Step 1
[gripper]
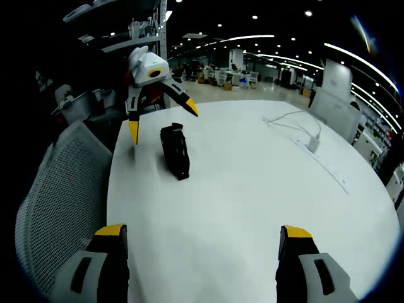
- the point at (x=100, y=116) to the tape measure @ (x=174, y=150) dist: 111 centimetres
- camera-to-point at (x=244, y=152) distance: 33 centimetres
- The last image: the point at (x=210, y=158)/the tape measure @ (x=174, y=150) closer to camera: the tape measure @ (x=174, y=150)
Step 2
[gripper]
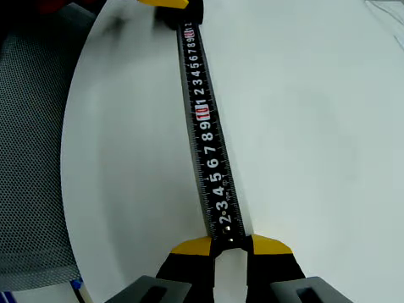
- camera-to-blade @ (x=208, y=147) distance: 12 centimetres
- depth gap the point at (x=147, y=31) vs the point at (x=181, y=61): 4 centimetres
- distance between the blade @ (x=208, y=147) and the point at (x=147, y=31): 18 centimetres
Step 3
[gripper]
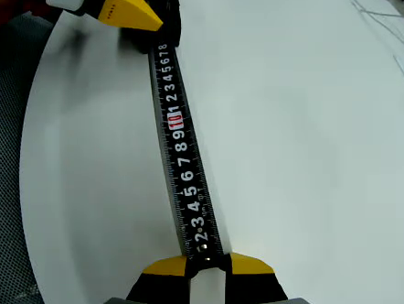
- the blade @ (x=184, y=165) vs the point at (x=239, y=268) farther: the blade @ (x=184, y=165)
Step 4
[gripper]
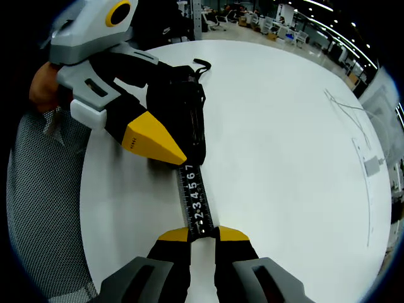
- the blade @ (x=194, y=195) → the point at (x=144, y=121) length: 7 centimetres
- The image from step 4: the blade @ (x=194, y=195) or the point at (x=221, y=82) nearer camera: the blade @ (x=194, y=195)
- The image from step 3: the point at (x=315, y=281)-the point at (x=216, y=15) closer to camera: the point at (x=315, y=281)
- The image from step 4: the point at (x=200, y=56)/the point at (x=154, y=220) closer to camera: the point at (x=154, y=220)
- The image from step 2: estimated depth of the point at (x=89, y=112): 17 centimetres
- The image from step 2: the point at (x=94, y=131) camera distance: 16 centimetres
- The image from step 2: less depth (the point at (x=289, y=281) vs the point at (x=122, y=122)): the point at (x=289, y=281)
